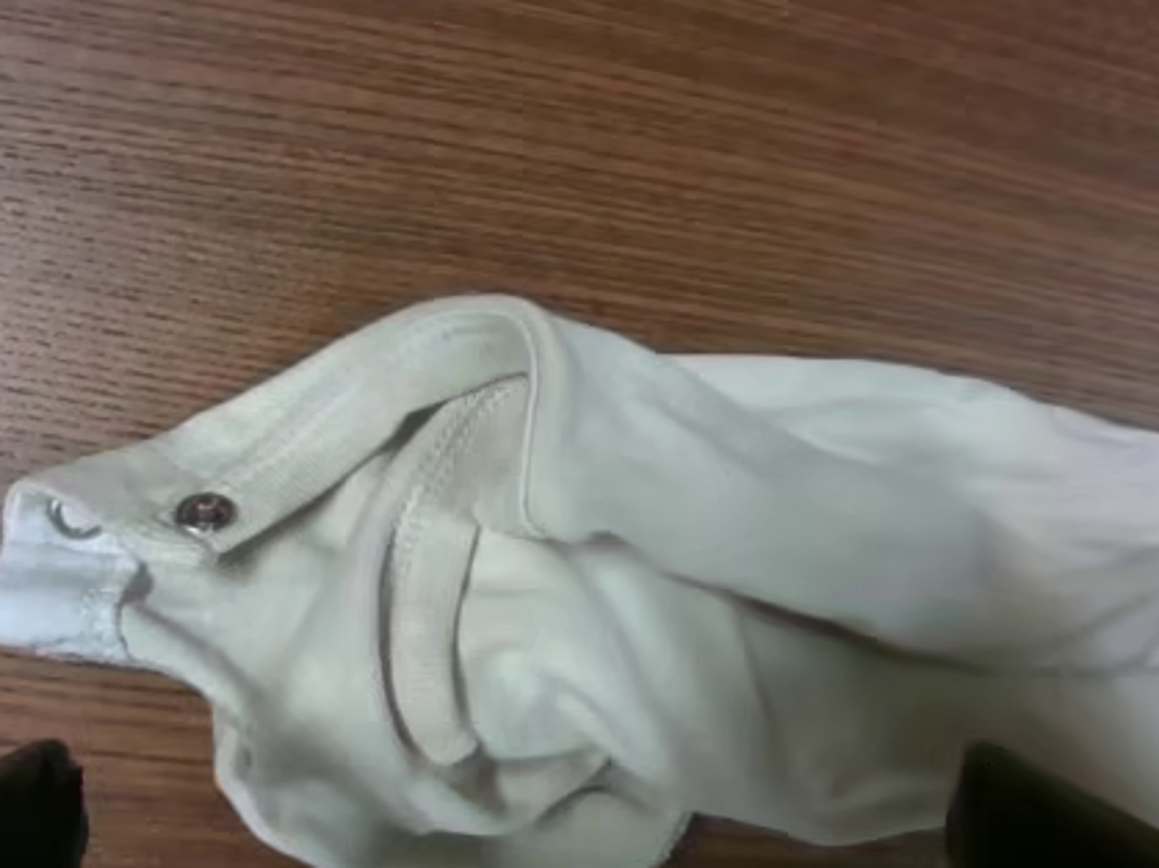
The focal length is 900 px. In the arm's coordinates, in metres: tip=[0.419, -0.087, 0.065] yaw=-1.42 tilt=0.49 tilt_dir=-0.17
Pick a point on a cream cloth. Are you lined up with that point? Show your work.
Cream cloth: pixel (502, 623)
Spot straight below the gripper: (457, 661)
Error right in the image ≈ 0.009 m
Error up in the image ≈ 0.007 m
Image right, in the arm's axes = (cos(yaw), sin(yaw)) = (cos(-1.42), sin(-1.42)) = (0.150, -0.989)
Image up, in the arm's axes = (-sin(yaw), cos(yaw)) = (0.989, 0.150)
Move = error right * image right + error up * image up = 0.009 * (0.150, -0.989) + 0.007 * (0.989, 0.150) = (0.008, -0.008) m
Target = tip + move = (0.419, -0.087) + (0.008, -0.008) = (0.427, -0.095) m
Distance to move = sqrt(0.008^2 + (-0.008)^2) = 0.011 m
Lined up (within 0.02 m)? 0.011 < 0.02, so yes
